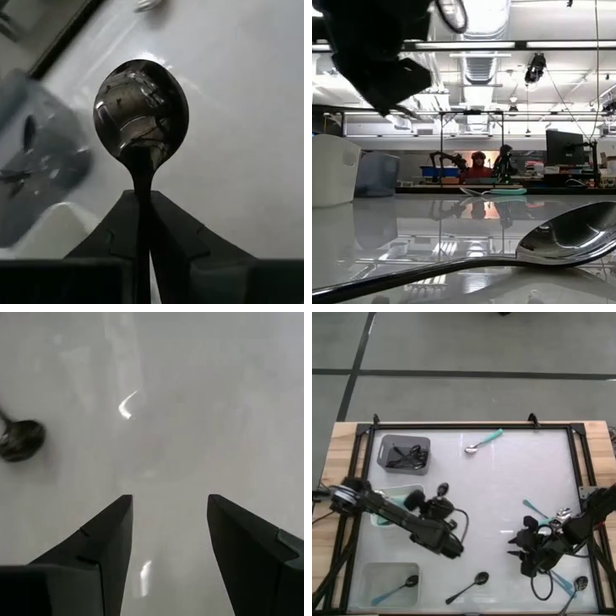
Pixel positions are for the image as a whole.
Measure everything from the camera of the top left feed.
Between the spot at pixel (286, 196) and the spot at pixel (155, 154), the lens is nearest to the spot at pixel (155, 154).
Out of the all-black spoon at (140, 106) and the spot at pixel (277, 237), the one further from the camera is the spot at pixel (277, 237).
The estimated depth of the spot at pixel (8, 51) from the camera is 2652 mm.
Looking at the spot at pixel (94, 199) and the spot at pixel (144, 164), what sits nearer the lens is the spot at pixel (144, 164).
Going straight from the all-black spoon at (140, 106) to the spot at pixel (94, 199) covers 205 mm.
